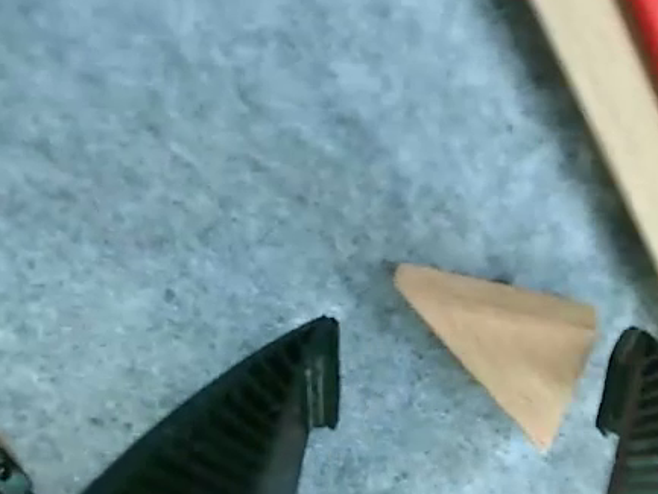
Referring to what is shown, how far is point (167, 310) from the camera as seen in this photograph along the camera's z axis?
0.436ft

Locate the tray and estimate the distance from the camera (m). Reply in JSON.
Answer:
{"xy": [594, 119], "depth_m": 0.099}

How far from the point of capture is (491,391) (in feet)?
0.407

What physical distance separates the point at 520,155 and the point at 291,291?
1.90 inches

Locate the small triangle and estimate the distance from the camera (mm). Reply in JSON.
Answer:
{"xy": [502, 335], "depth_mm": 119}

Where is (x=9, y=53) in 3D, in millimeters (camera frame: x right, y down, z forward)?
(-50, -30, 110)

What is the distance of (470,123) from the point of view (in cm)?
10.8

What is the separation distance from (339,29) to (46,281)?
0.073 metres

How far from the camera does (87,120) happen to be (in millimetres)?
115

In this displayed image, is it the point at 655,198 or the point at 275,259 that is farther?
the point at 275,259

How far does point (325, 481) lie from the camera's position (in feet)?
0.494

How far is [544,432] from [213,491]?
6.7 cm

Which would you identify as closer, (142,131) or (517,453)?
(142,131)

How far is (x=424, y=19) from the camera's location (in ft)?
0.330

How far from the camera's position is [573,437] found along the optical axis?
138mm

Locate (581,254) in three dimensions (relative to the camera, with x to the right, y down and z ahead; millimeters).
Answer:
(44, 1, 118)

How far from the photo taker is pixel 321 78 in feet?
0.351

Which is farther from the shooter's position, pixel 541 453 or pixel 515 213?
pixel 541 453
